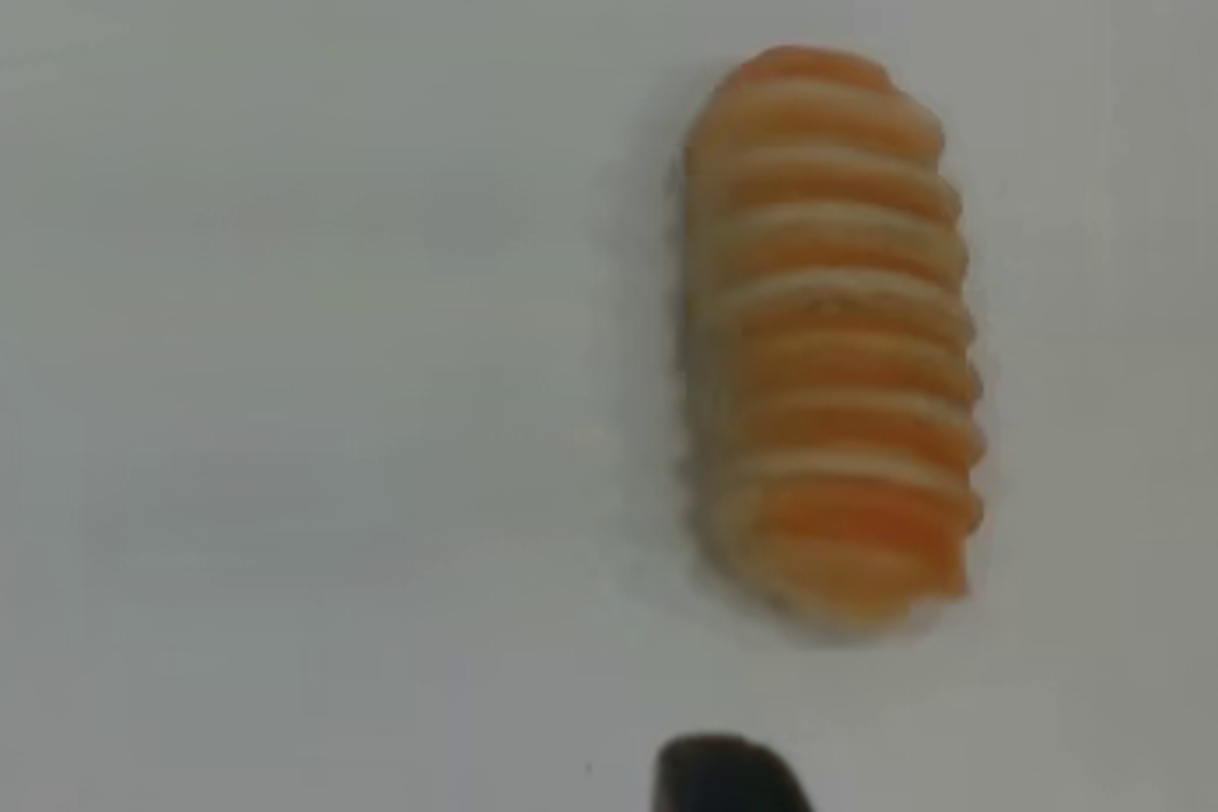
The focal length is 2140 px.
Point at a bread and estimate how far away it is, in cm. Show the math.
Location: (827, 327)
Opposite edges: (683, 346), (970, 329)
Size in pixels = √((970 − 683)² + (346 − 329)²) = 288 px
Physical size ≈ 6.5 cm
Depth = focal length × physical size / size in pixels = 2140 × 6.5 / 288 = 48.3 cm
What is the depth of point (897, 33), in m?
0.57
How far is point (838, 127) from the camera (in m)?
0.51
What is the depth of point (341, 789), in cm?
46.4
